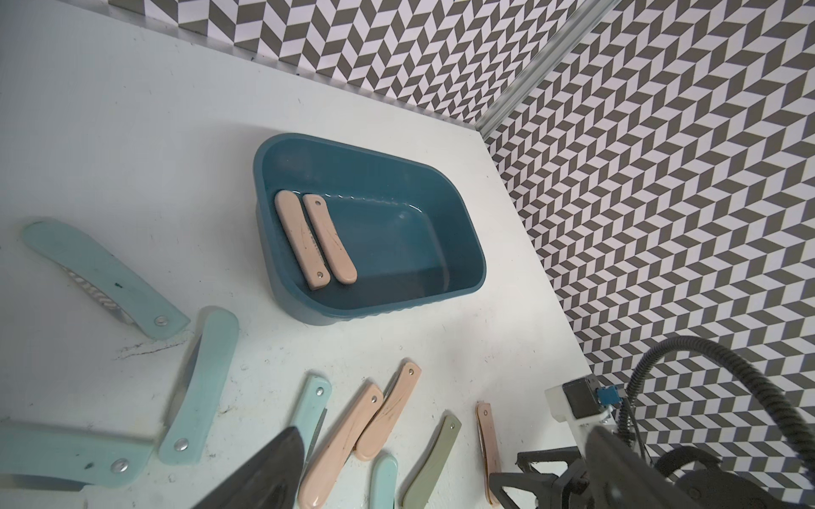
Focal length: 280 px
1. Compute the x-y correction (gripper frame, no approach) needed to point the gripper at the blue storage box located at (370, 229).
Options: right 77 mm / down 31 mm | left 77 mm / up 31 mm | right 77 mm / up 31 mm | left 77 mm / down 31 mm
left 77 mm / down 31 mm
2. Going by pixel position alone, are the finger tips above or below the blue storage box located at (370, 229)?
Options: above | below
below
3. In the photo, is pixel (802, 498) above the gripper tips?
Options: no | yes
no
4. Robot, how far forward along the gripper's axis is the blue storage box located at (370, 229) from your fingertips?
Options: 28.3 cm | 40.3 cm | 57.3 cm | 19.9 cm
28.3 cm
